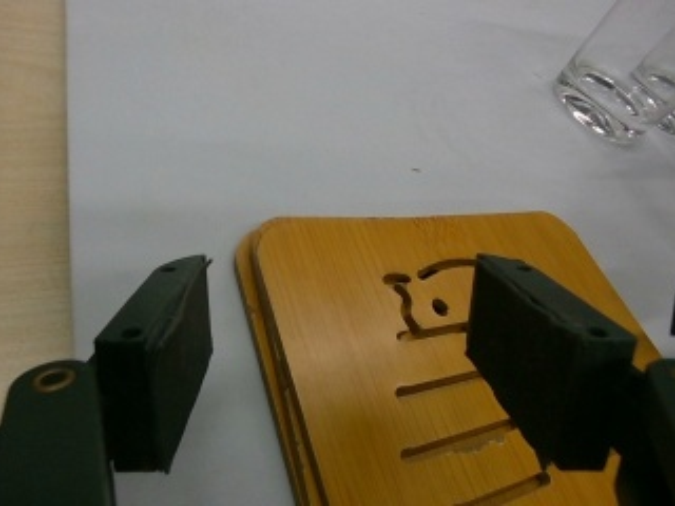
Q1. Say whether pixel [165, 245] sits closer to the lens than pixel [456, 203] does. True or false?
A1. true

Q2. Judging by depth only, is pixel [633, 268] nearer to the viewer than pixel [171, 68]? True or false?
A2. false

Q3. How far back from the lens is pixel [608, 36]?
A3. Maybe 27.3 cm.

Q4. Looking at this photo, what's the depth of pixel [454, 144]?
A4. I'd estimate 23.1 cm.

Q5. Not the pixel distance, the real one: how far is pixel [454, 144] from pixel [171, 68]?
A5. Roughly 13.6 cm in a straight line.

Q6. Please tell me the depth of pixel [11, 348] as seen from the camera.
A6. Pixel [11, 348] sits about 12.3 cm away.

Q7. Say how far pixel [165, 245] is from pixel [608, 36].
A7. About 27.6 cm.

